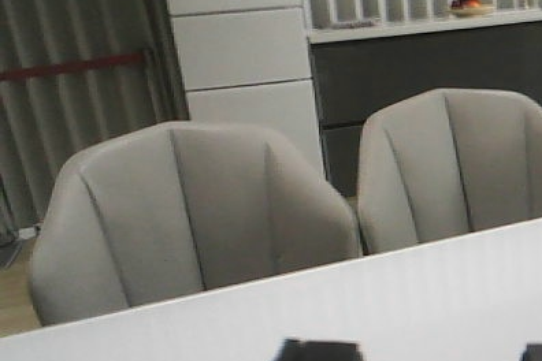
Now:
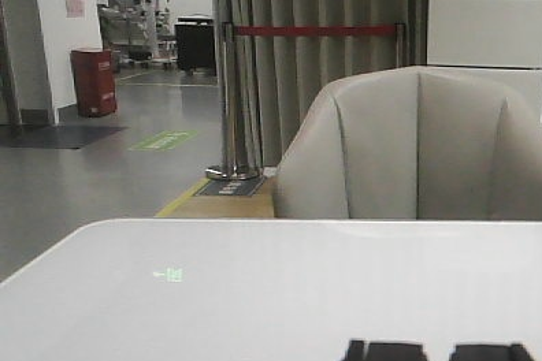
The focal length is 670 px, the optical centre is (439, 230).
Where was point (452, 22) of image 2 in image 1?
[202, 44]
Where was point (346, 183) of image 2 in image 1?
[115, 261]
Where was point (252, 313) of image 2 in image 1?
out of view
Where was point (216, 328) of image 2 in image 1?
out of view
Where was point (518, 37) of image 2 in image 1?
[275, 50]
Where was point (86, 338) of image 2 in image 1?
out of view
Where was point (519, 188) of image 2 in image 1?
[299, 228]
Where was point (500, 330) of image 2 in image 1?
out of view
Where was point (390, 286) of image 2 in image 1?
out of view
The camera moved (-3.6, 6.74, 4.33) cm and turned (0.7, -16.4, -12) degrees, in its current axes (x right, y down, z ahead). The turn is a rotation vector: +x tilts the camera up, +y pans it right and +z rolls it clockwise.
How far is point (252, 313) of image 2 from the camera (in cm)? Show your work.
Same point in image 1: out of view, so can't triangulate
Depth by eye ≈ 60.7 cm
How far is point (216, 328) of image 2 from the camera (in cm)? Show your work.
Same point in image 1: out of view, so can't triangulate
Depth by eye ≈ 58.0 cm
